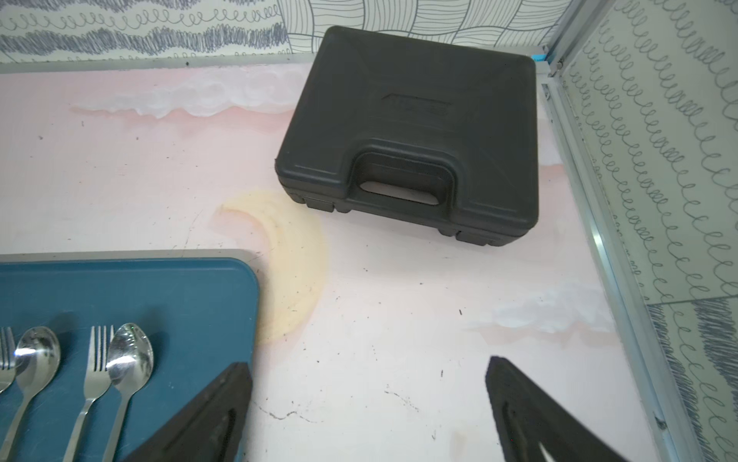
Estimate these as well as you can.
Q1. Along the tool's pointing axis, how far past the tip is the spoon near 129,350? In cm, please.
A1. 8.9 cm

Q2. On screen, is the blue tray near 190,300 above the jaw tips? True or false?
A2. true

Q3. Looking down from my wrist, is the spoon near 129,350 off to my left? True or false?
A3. true

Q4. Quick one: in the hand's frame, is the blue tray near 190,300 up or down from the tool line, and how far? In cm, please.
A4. 8.3 cm down

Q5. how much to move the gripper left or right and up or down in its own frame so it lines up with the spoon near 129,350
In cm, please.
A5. 20.3 cm left / 9.8 cm down

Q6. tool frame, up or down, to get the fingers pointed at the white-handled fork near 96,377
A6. down

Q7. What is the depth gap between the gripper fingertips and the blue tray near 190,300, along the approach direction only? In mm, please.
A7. 130 mm

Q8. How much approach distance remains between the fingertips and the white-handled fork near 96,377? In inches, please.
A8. 3.2 in

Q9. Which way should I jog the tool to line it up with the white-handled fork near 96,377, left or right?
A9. left

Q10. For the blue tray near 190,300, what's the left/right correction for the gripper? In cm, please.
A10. 17.0 cm left

